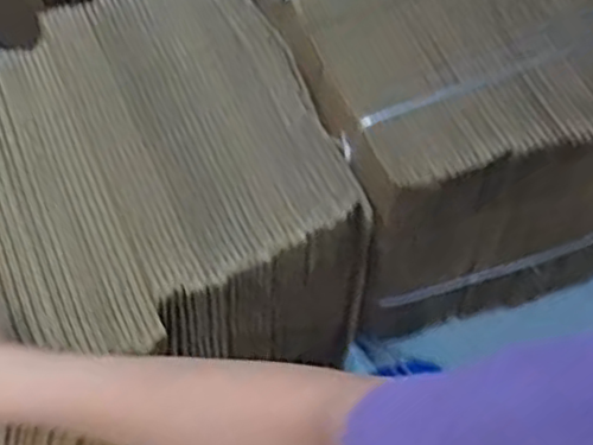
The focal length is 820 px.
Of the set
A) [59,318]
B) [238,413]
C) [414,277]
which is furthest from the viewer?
[414,277]

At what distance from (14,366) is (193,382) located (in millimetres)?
108

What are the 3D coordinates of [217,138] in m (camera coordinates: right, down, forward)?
(-0.065, -0.069, 0.674)

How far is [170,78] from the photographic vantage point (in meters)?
0.713

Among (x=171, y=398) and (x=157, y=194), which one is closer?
(x=171, y=398)

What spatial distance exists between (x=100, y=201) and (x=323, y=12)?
279mm

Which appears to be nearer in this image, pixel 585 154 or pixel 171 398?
pixel 171 398

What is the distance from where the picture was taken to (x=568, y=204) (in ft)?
2.442

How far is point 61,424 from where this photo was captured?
0.456 metres

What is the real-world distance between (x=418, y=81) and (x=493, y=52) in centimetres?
8.1

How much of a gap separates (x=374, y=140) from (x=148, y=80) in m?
0.203

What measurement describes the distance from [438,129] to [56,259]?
0.318m

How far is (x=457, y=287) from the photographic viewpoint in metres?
0.801

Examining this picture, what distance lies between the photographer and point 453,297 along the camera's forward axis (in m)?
0.830

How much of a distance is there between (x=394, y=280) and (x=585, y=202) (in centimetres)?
17.8

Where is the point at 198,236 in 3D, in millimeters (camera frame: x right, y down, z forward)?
(-73, 11, 608)

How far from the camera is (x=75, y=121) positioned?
0.684m

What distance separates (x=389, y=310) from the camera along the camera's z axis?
820 mm

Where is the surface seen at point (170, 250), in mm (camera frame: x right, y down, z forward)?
(-94, 21, 602)

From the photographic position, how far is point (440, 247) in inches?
28.92

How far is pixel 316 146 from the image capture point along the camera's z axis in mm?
661

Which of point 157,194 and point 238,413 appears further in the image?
point 157,194

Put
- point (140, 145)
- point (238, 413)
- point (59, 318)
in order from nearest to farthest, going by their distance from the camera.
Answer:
point (238, 413), point (59, 318), point (140, 145)
